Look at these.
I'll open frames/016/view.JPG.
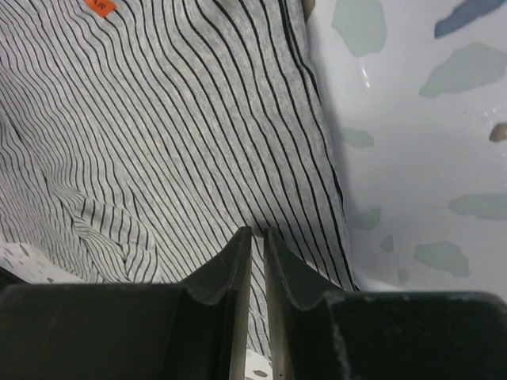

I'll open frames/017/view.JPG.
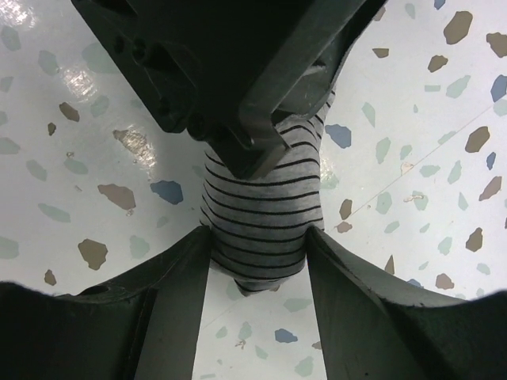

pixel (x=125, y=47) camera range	67 millimeters.
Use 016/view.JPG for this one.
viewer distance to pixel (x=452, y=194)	102 millimeters.
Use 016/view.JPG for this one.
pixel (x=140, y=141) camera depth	157 millimeters.
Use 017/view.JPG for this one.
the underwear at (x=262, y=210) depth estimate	131 millimeters.
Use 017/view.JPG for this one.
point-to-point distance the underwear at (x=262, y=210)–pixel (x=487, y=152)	171 millimeters.
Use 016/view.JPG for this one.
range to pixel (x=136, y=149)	161 millimeters.
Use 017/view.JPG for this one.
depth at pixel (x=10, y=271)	171 millimeters.
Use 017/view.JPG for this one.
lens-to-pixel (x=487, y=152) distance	205 millimeters.
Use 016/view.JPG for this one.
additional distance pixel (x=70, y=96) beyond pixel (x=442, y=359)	135 millimeters.
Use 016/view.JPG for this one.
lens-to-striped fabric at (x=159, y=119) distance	143 millimeters.
